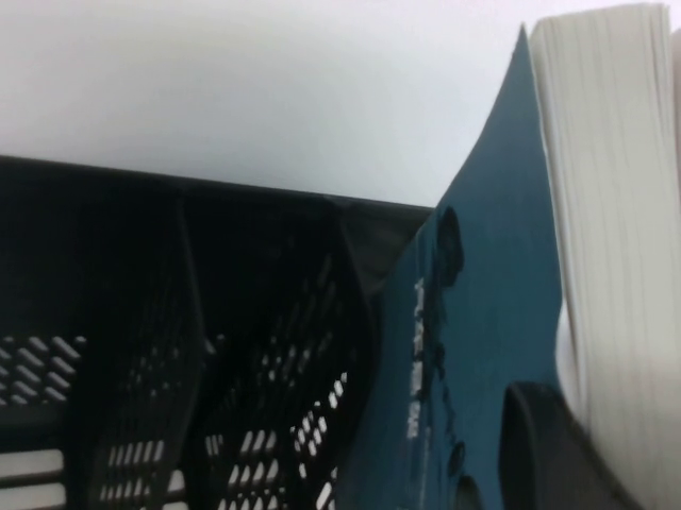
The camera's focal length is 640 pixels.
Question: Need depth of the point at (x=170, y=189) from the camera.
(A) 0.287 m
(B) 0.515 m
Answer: A

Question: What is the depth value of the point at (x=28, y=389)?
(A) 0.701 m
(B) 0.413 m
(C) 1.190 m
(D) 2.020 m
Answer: B

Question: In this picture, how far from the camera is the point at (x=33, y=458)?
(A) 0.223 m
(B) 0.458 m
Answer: B

